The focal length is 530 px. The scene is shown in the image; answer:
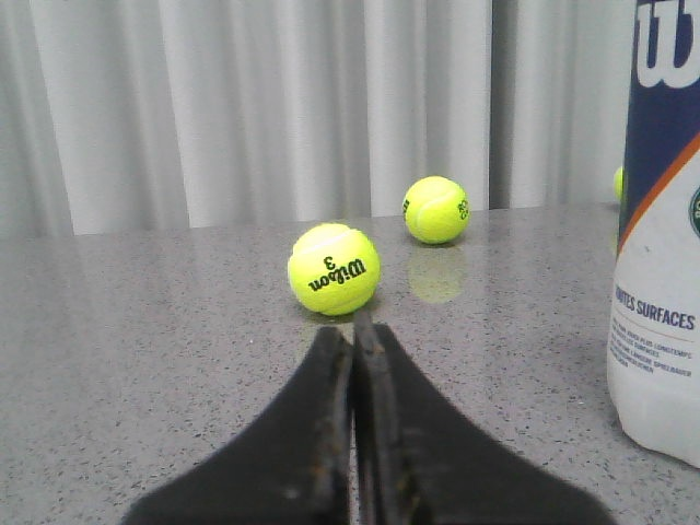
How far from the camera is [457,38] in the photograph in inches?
24.66

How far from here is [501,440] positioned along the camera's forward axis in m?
0.258

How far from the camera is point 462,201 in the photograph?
53.2 cm

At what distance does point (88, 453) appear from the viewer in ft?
0.889

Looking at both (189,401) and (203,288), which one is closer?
(189,401)

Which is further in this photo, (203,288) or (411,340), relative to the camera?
(203,288)

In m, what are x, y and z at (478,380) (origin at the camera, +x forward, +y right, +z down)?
(0.309, 0.073, 0.081)

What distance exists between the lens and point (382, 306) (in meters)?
0.412

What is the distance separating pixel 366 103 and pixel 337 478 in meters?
0.608

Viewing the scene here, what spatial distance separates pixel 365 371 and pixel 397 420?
2.4 centimetres

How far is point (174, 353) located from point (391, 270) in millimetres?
204

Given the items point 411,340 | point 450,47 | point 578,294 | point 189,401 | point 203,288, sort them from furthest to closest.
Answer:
point 450,47 > point 203,288 > point 578,294 > point 411,340 > point 189,401

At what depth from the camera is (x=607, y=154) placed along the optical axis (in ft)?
2.215

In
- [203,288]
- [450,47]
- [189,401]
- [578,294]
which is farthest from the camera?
[450,47]

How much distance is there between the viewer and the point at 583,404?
0.924 feet

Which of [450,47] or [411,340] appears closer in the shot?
[411,340]

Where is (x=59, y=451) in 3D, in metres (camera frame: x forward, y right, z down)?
(0.274, -0.147, 0.108)

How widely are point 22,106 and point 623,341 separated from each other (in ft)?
2.290

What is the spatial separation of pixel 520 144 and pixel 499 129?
0.106 feet

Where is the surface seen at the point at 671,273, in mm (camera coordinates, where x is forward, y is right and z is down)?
(213, 126, 14)

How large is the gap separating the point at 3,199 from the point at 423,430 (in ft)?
2.470

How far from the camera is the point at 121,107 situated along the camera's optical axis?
2.147 feet

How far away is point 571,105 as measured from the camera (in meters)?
0.672
